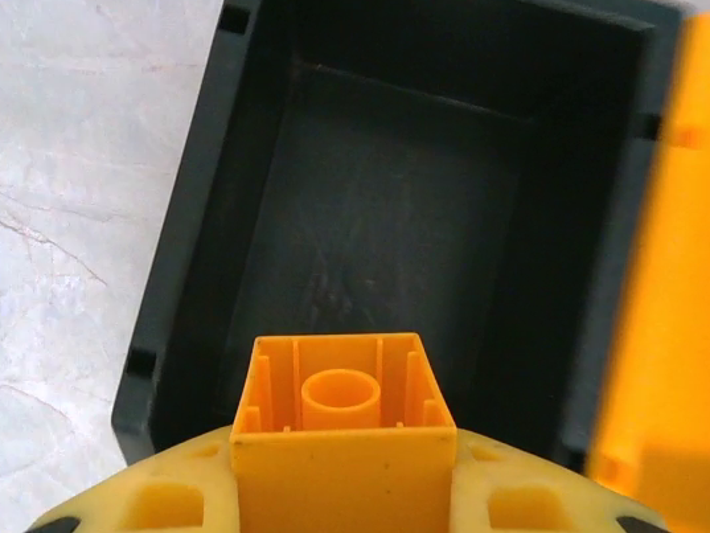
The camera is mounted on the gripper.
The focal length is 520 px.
The black bin at pixel (377, 210) vs the surface at (221, 205), which is nearer the lens? The surface at (221, 205) is closer to the camera.
The yellow brick at pixel (343, 455): more than 3 cm from the lens or not? (Y/N) Y
Give an estimate of the distance between the black bin at pixel (377, 210) and the yellow bin at pixel (701, 277). Around 13.6 cm.
